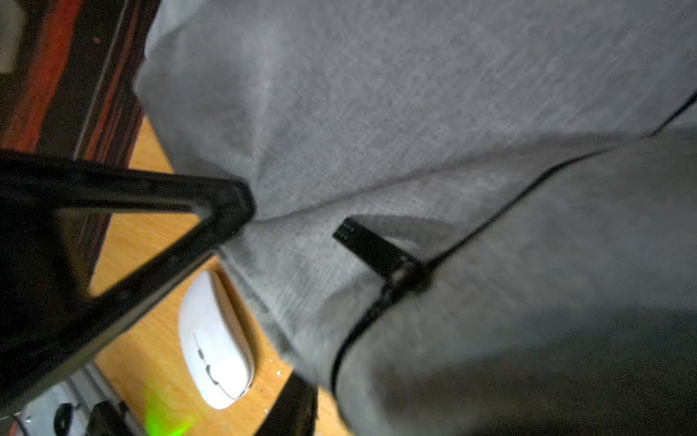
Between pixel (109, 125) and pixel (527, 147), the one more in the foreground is pixel (527, 147).
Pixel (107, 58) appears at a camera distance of 0.394m.
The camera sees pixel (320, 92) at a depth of 0.100m.
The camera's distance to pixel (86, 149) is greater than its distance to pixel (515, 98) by 0.313m.
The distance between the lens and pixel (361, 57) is 0.098m.
